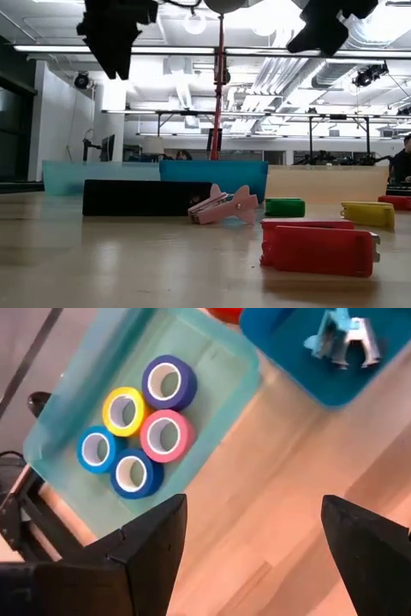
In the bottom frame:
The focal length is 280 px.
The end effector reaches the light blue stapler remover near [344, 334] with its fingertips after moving 9.4 cm right, 8.1 cm up and 18.1 cm forward.
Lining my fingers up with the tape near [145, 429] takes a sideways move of 11.1 cm left.
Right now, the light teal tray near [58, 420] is 33.3 cm from the gripper tips.
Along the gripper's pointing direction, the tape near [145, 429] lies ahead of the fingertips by 22.3 cm.
